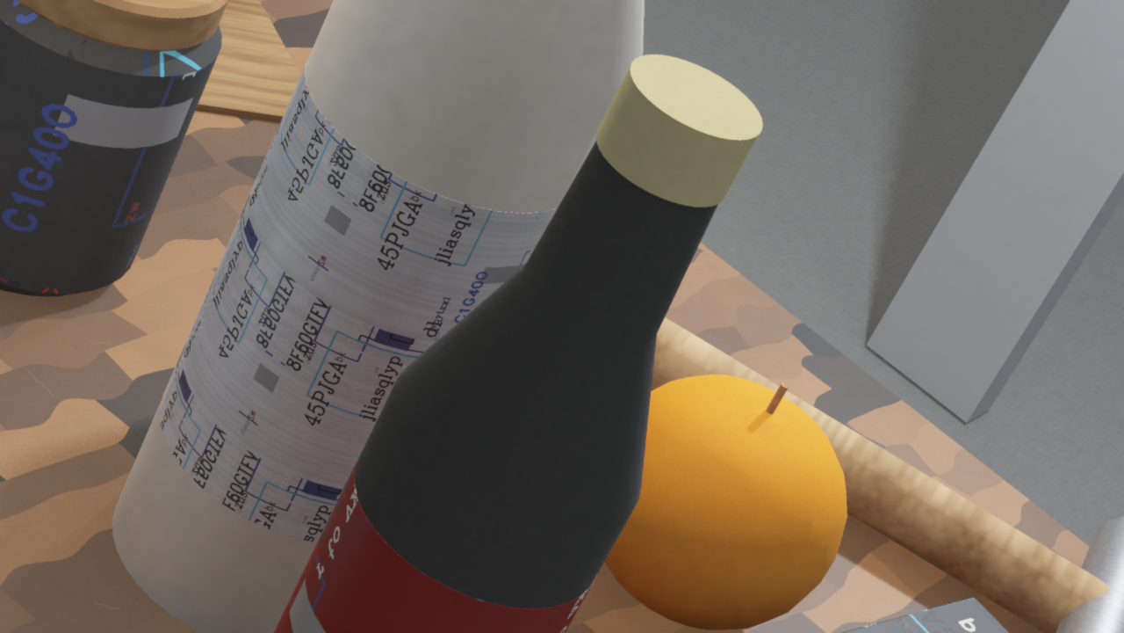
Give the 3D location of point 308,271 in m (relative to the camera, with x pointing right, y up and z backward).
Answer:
(-0.063, 0.011, -0.656)

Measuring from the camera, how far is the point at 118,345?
800mm

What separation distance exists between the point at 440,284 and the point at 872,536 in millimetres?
287

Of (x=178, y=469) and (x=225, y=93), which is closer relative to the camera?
(x=178, y=469)

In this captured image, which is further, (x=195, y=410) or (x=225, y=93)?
(x=225, y=93)

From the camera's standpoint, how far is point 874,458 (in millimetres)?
884

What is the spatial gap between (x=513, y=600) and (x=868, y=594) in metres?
0.307

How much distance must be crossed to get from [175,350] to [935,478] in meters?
0.287

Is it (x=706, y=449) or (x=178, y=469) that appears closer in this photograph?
(x=178, y=469)

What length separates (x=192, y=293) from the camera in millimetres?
840

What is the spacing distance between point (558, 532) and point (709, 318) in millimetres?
406

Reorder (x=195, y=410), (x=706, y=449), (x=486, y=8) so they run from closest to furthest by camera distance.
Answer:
(x=486, y=8)
(x=195, y=410)
(x=706, y=449)

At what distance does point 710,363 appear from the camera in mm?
890

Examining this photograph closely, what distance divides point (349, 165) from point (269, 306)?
0.047 metres

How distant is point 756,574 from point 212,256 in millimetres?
216

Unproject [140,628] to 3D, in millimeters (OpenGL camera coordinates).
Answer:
(-111, -82, -701)

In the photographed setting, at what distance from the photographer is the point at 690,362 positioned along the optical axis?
2.918 feet

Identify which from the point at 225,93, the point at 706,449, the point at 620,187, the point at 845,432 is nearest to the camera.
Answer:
the point at 620,187

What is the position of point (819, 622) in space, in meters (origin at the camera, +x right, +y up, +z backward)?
(0.081, -0.096, -0.837)

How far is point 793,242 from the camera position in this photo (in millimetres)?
2476

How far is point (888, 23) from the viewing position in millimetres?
3026

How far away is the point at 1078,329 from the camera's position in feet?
8.472

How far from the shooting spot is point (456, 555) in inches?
22.45
